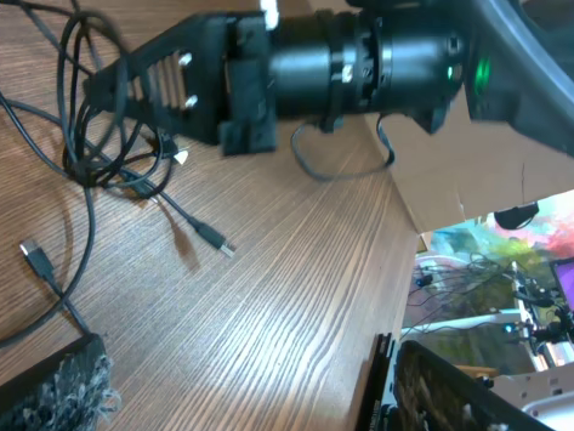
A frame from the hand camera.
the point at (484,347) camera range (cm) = 262.6
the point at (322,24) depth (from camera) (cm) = 20.4
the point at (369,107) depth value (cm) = 22.1
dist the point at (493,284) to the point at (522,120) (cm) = 258.9
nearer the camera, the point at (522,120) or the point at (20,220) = point at (522,120)
